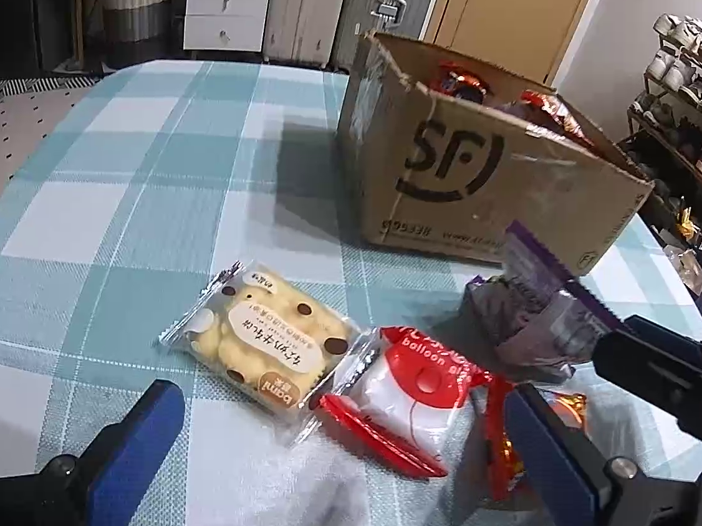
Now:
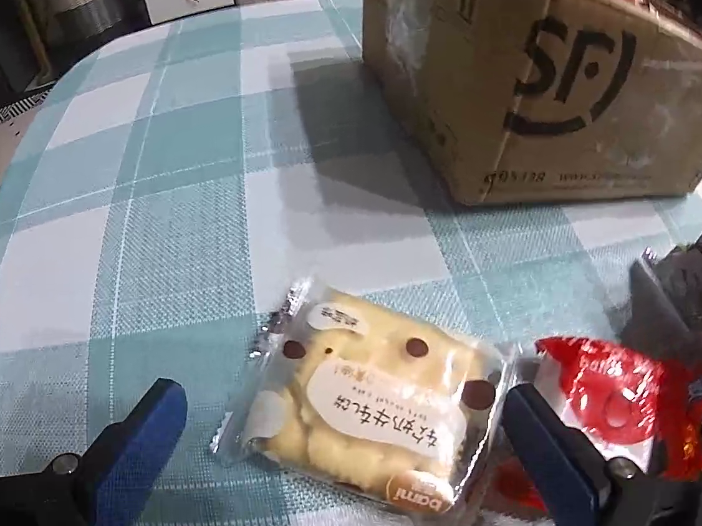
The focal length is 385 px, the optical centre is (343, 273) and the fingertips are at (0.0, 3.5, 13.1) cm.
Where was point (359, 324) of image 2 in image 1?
[272, 287]
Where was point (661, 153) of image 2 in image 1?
[541, 232]
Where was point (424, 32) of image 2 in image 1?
[369, 118]
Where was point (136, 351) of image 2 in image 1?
[123, 278]
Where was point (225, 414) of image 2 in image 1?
[174, 321]
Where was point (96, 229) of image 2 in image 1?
[114, 198]
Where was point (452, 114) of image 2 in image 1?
[370, 177]
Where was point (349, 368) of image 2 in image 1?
[258, 307]
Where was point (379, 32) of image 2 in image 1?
[349, 114]
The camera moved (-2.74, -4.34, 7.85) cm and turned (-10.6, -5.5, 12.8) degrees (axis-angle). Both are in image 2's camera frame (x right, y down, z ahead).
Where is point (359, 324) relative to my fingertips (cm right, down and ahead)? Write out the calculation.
Match in image 1: (272, 287)
Lens distortion: small
With the camera's turn undone = (272, 287) rotated by (10.6, 5.5, -12.8) degrees = (306, 227)
Shift in y = 227 - 324 = -97 px
Pixels from centre = 227 - 273 = -46 px
Depth = (focal length * move down - pixels from centre * move ahead) / shift = (385 * (-4.34) - (-46) * 7.85) / (-97) = (-1670.9 - (-361.1)) / (-97) = -1309.8 / (-97) = 13.5 cm
Right of the camera = (x - centre x) * depth / focal length = (359 - 343) * 13.5 / 385 = 0.6 cm
Down from the camera = (y - centre y) * depth / focal length = (324 - 273) * 13.5 / 385 = 1.8 cm
From the fingertips = (right, down, depth) - fingertips = (0.6, 1.8, 13.5) - (0.0, 3.5, 13.1) = (0.6, -1.7, 0.4) cm
Between the fingers? maybe
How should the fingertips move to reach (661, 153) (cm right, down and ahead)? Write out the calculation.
Match in image 1: (541, 232)
Lens distortion: too large to triangulate
Depth ≈ 15.9 cm
Right of the camera ≈ 18.7 cm
Down from the camera ≈ -7.0 cm
From the fingertips = (right, down, depth) - fingertips = (18.7, -7.0, 15.9) - (0.0, 3.5, 13.1) = (18.7, -10.5, 2.8) cm
Between the fingers? no
